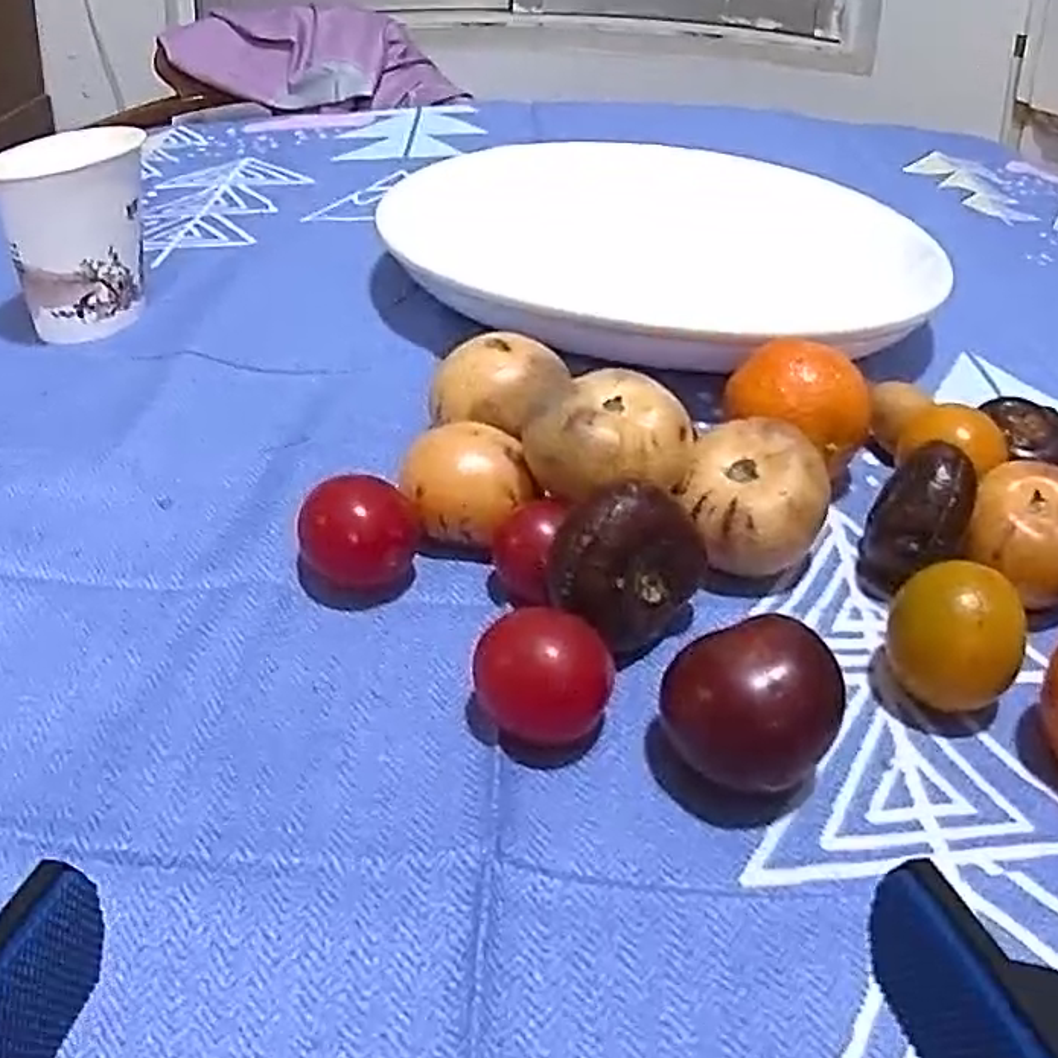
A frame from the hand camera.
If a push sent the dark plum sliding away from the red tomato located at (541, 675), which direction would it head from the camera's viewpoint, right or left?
right
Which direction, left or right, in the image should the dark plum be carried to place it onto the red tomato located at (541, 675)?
left
